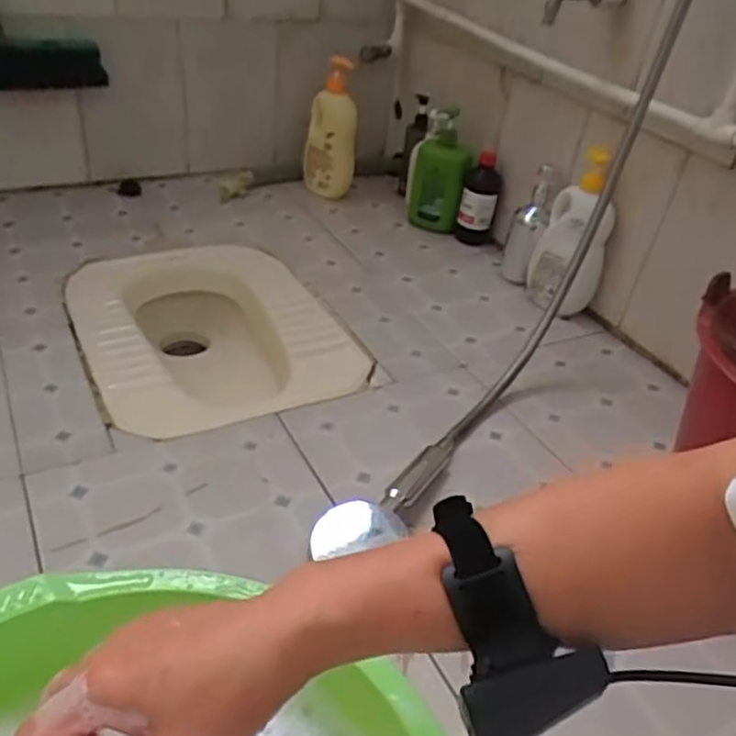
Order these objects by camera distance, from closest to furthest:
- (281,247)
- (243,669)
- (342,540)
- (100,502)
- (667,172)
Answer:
(243,669)
(100,502)
(342,540)
(667,172)
(281,247)

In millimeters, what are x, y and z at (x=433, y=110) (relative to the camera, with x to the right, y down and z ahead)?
(129, -506, 1339)

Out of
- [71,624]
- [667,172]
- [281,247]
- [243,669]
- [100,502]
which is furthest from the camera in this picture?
[281,247]

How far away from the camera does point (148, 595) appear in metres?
0.461

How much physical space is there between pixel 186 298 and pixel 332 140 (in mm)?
435

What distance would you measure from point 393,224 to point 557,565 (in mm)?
1085

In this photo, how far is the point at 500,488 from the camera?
2.696 feet

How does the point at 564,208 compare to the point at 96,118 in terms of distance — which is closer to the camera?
the point at 564,208

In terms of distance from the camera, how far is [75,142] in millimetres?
1289

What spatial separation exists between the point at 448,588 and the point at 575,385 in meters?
0.751

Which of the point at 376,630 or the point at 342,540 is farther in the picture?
the point at 342,540

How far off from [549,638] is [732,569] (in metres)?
0.095

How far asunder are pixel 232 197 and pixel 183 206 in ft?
0.329

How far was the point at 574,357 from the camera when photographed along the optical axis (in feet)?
3.498

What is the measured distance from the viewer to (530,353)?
1.038m

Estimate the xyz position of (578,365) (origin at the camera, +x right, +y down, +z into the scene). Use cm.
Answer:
(32.5, -0.4, 105.3)

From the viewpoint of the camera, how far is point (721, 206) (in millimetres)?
886

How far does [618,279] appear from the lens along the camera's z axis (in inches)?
42.78

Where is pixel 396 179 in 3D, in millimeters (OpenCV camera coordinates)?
(62, -403, 1456)

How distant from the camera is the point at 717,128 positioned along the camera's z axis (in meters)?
0.867

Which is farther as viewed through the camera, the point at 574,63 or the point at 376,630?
the point at 574,63

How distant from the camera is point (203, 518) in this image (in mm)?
726

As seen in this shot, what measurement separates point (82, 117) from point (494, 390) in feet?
2.985
